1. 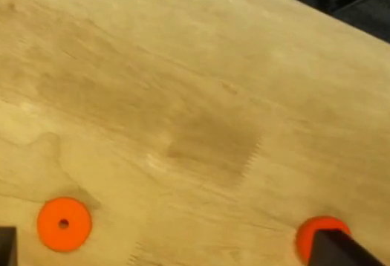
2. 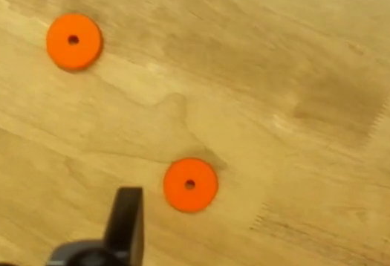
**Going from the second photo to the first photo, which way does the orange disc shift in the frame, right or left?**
left

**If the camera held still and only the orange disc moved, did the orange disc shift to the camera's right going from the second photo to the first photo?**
no

